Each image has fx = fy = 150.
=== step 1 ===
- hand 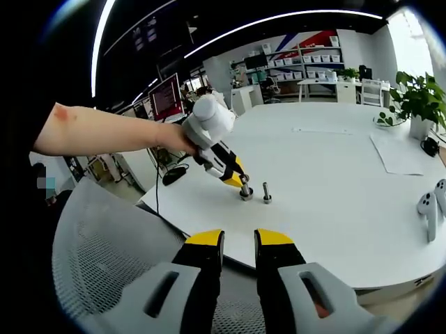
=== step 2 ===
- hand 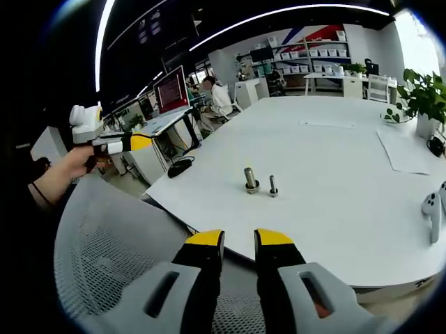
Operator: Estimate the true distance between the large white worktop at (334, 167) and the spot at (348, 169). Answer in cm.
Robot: About 4.4 cm.
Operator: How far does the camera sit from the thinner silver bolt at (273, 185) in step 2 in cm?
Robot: About 31.9 cm.
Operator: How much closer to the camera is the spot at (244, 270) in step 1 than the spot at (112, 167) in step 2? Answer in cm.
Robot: 349.9 cm.
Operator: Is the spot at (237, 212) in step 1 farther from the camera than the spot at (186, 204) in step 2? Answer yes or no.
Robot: No.
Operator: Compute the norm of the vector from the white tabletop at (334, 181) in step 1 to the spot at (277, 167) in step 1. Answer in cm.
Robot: About 18.6 cm.
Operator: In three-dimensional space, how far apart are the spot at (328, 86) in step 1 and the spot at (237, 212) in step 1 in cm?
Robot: About 507.5 cm.
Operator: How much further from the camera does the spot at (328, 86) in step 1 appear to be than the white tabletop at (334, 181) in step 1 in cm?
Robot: About 317.1 cm.
